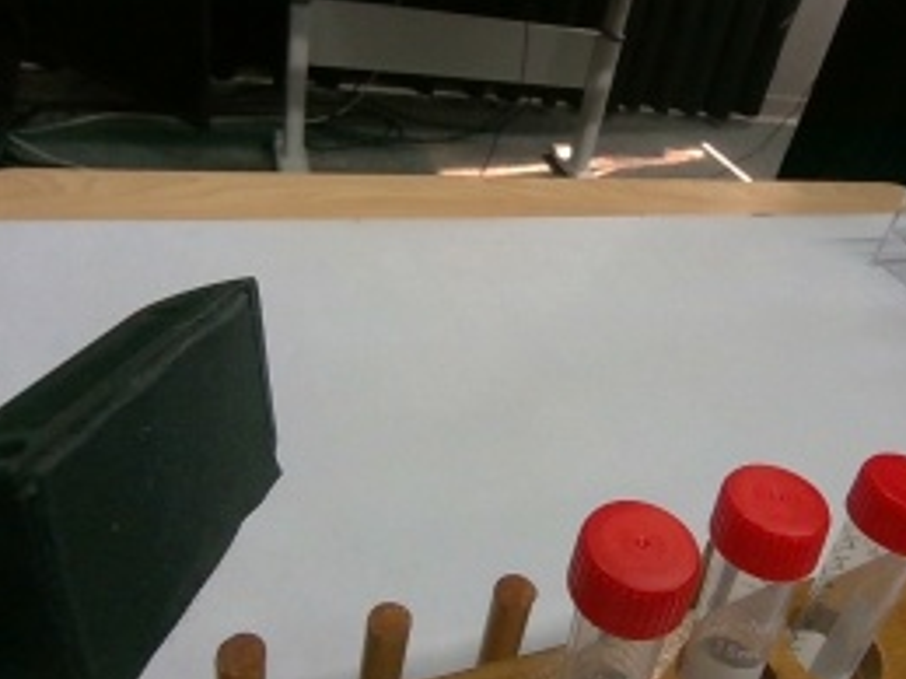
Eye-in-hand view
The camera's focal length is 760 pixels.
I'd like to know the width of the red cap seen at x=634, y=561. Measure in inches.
~0.8 inches

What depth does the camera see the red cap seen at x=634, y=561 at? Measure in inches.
~4.8 inches

